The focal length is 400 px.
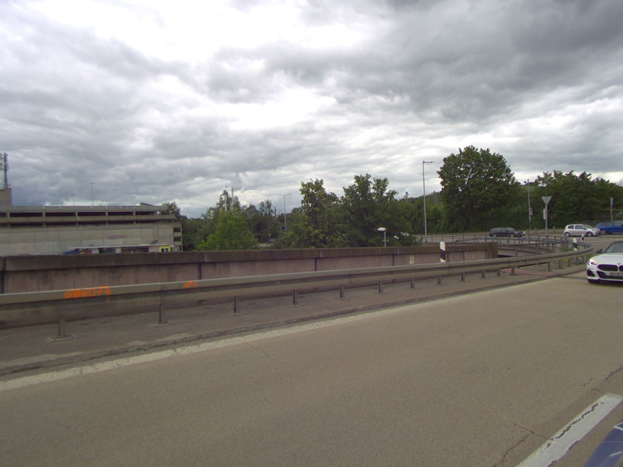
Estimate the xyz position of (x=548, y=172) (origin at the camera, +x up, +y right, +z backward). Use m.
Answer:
(10.01, 40.13, -67.89)

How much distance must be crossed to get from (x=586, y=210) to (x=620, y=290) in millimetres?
65123

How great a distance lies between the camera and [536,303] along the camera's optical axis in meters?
8.44

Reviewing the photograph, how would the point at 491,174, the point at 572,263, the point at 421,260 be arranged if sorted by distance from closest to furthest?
the point at 421,260 → the point at 572,263 → the point at 491,174

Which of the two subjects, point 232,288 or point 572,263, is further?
point 572,263

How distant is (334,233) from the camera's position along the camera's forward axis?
3728 cm

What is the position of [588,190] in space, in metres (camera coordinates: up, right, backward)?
(6.38, 42.91, -62.18)

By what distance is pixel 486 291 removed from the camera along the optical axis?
10.3m

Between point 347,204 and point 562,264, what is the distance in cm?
2653

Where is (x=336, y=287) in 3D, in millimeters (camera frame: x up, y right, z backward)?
(-1296, 609, -9919)

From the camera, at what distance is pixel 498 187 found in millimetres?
72062

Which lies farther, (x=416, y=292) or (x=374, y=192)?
(x=374, y=192)

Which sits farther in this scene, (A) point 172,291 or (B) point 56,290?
(A) point 172,291

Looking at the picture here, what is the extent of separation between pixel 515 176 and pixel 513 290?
71.7m

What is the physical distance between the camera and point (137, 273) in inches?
267

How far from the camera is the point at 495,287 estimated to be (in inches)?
435

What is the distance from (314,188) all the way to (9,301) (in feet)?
115

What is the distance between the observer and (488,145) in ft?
255

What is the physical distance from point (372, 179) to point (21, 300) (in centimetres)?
4140

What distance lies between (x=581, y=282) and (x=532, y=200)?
214ft

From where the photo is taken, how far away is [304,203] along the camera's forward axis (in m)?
40.6

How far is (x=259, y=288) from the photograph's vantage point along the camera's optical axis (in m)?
6.88

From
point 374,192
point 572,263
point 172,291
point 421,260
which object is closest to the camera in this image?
point 172,291
